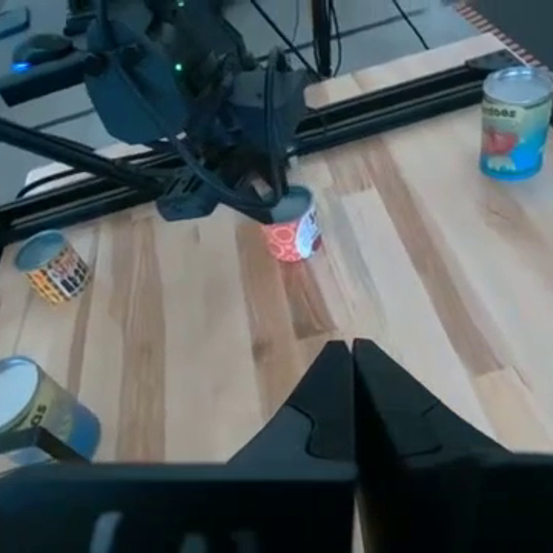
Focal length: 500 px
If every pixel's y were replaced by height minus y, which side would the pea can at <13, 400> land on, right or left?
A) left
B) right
A) left
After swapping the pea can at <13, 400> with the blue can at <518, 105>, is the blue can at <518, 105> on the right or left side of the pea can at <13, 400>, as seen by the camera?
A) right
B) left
B) left
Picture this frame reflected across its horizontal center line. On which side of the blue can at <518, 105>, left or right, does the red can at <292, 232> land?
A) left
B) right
A) left
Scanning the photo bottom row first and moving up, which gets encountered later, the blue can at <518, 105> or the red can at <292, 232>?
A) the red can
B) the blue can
B) the blue can
